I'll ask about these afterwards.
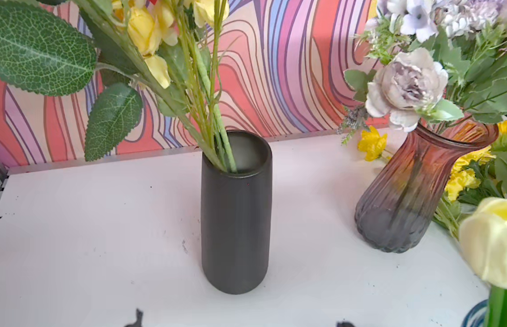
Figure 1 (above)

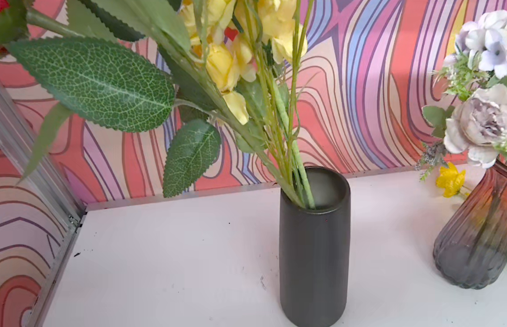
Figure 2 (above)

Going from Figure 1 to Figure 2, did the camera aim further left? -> yes
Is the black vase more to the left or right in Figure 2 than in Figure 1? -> right
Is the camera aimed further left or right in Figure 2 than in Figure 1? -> left
